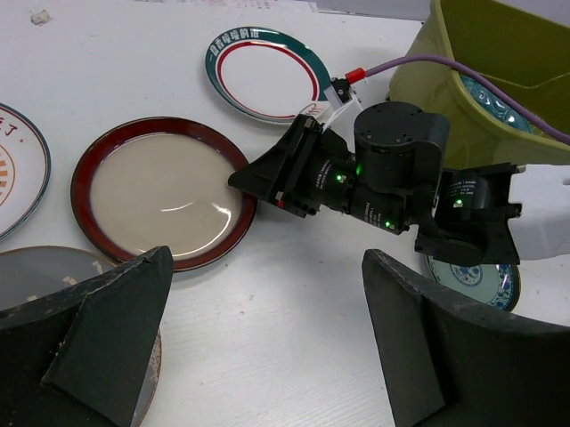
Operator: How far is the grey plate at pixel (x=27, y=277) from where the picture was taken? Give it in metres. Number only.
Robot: 0.328
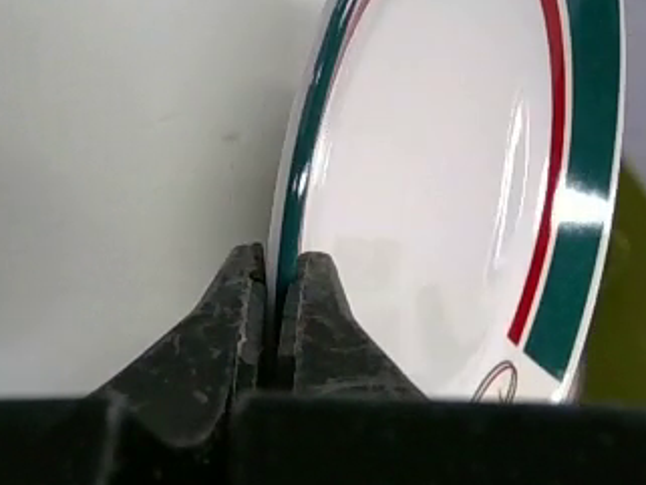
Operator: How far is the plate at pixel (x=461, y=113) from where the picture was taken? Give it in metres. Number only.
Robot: 0.221
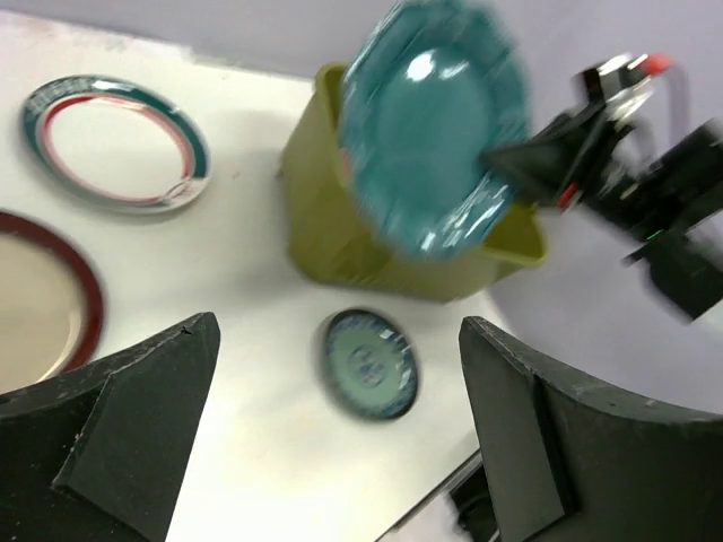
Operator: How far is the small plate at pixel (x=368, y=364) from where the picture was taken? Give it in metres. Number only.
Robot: 0.568
